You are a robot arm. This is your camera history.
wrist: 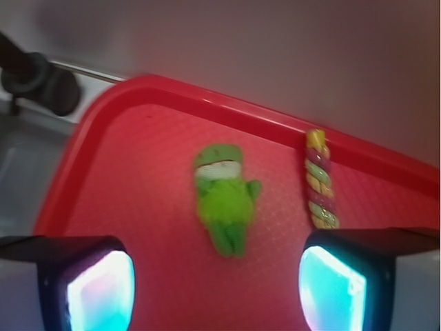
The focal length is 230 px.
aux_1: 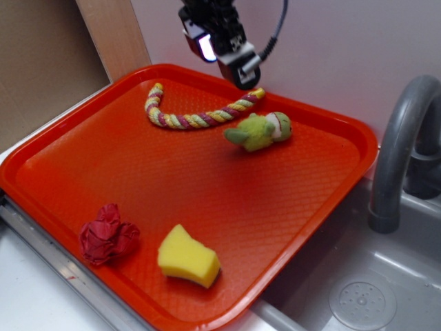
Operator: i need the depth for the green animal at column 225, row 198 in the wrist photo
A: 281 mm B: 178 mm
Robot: B
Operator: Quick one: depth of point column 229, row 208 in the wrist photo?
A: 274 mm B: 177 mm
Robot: B
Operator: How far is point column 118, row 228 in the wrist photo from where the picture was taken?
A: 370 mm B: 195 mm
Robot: B
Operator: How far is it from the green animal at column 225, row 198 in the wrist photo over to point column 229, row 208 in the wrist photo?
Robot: 9 mm
